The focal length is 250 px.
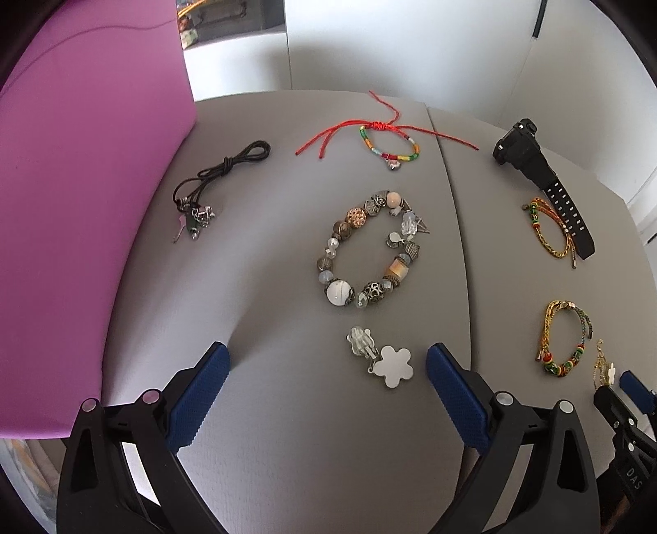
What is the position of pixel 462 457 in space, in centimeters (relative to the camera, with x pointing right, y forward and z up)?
(6.9, 9.1, -9.4)

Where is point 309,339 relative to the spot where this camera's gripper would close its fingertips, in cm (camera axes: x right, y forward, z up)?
(-0.9, -1.4, 0.4)

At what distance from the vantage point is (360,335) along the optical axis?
4.38 inches

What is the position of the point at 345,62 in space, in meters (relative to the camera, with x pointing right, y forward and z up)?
(0.034, 0.407, 0.466)

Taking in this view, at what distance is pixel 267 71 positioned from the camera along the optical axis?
469 mm

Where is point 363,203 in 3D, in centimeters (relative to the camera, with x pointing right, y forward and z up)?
(2.1, 15.1, 4.4)

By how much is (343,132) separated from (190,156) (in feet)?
0.432

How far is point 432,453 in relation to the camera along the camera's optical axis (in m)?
0.092

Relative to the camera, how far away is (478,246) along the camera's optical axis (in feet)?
0.461

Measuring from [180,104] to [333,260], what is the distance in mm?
197

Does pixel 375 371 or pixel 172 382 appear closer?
pixel 172 382

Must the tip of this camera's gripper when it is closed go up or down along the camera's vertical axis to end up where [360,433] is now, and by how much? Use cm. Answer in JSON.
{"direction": "down", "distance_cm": 3.8}

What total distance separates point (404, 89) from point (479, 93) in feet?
0.553

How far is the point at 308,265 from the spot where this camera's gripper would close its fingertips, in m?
0.041

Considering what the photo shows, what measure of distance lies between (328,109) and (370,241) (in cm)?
15.5

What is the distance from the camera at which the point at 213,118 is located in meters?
0.204

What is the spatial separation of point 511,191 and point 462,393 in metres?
0.179

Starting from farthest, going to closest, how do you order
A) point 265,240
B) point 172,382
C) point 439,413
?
point 265,240, point 439,413, point 172,382

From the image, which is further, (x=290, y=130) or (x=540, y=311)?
(x=290, y=130)

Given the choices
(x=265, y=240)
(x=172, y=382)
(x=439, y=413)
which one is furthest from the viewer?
(x=265, y=240)

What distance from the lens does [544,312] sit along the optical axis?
0.120 meters

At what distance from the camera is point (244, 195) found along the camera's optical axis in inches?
6.05

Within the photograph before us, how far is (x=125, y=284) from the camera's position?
4.98 inches

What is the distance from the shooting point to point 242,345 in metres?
0.114

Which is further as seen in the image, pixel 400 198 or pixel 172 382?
pixel 400 198

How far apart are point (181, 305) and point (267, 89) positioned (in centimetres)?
65.0

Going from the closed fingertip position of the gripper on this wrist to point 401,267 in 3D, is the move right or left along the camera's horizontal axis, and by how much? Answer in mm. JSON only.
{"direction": "right", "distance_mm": 36}
